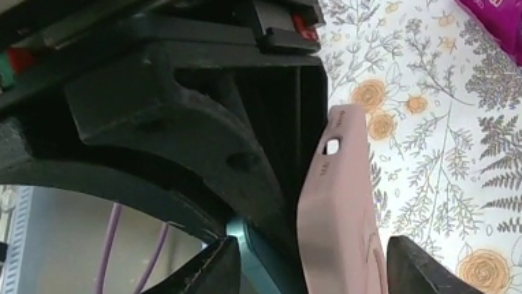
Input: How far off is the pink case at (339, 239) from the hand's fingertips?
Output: Approx. 0.011 m
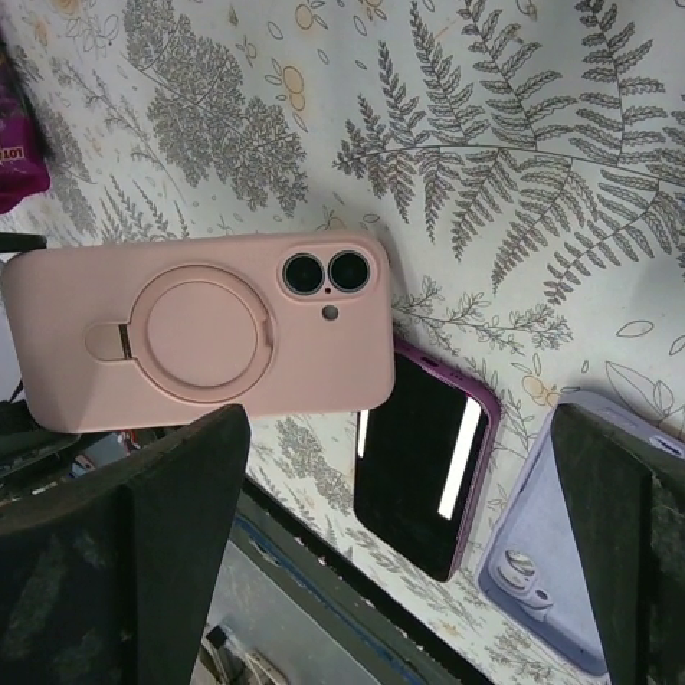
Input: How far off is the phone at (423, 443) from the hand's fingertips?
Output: Approx. 0.119 m
